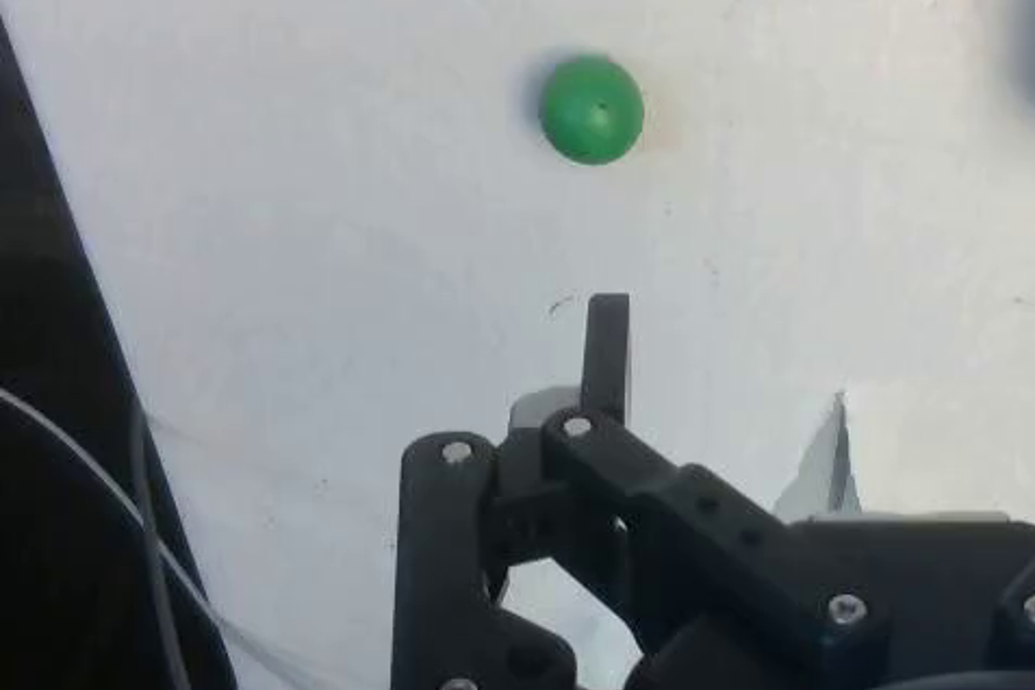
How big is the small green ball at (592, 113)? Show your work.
Real size ≈ 4.2 cm
Endpoints: (592, 57), (592, 163)
Apparent size = 163 − 57 = 106 px
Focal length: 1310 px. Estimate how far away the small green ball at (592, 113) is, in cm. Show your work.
Depth = focal length × real size ÷ apparent size = 1310 × 4.2 ÷ 106 = 51.9 cm
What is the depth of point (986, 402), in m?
0.692
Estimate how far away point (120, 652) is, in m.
1.148
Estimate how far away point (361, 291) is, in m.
0.651
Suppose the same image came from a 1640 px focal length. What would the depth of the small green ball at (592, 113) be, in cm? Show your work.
Depth = focal length × real size ÷ apparent size = 1640 × 4.2 ÷ 106 = 65.0 cm
